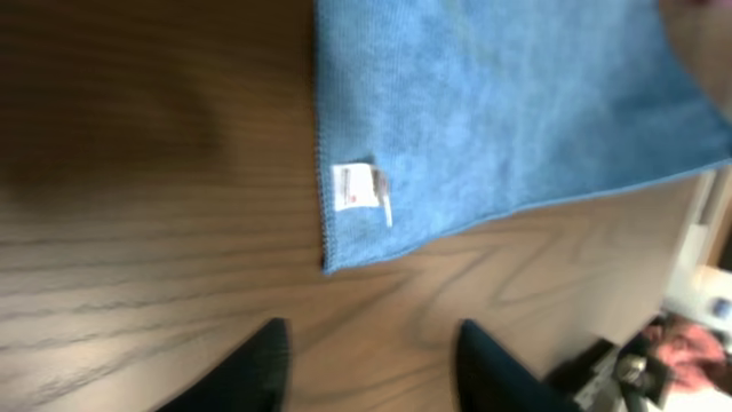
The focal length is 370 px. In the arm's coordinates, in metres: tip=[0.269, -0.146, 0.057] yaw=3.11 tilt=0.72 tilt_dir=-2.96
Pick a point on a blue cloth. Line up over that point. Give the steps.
Blue cloth: at (522, 104)
Going straight down, the gripper lands at: (249, 249)
Gap right in the image ≈ 0.182 m
Gap up in the image ≈ 0.052 m
Image right, in the arm's axes = (cos(yaw), sin(yaw)) = (cos(3.11), sin(3.11)) = (-1.000, 0.032)
Image up, in the arm's axes = (-sin(yaw), cos(yaw)) = (-0.032, -1.000)
Move = gap right × image right + gap up × image up = 0.182 × (-1.000, 0.032) + 0.052 × (-0.032, -1.000) = (-0.184, -0.046) m
Target = tip + move = (0.269, -0.146) + (-0.184, -0.046) = (0.085, -0.192) m
Distance to move = √((-0.184)² + (-0.046)²) = 0.190 m
Lined up before moving (within 0.02 m)? 0.190 ≥ 0.02, so no
